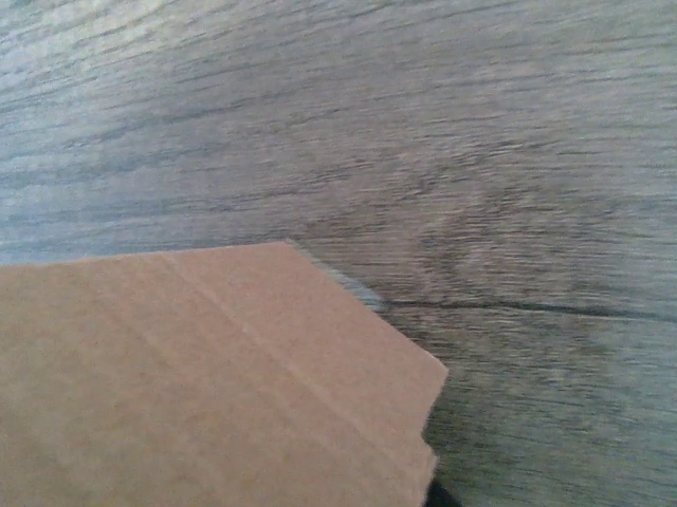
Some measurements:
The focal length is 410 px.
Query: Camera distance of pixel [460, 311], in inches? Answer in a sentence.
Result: From the viewpoint of this photo, pixel [460, 311] is 3.5 inches away.
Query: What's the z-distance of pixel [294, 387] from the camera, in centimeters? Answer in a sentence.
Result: In camera coordinates, pixel [294, 387] has a depth of 6.1 centimeters.
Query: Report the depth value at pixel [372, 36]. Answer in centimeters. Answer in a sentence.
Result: The camera sees pixel [372, 36] at a depth of 8.8 centimeters.
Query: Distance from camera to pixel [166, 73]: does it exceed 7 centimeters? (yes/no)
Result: Yes
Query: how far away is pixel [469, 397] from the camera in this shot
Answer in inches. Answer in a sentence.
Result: From the lens, pixel [469, 397] is about 3.6 inches away.
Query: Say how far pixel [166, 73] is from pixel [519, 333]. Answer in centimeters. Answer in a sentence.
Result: A straight line from pixel [166, 73] to pixel [519, 333] would be 10.8 centimeters long.
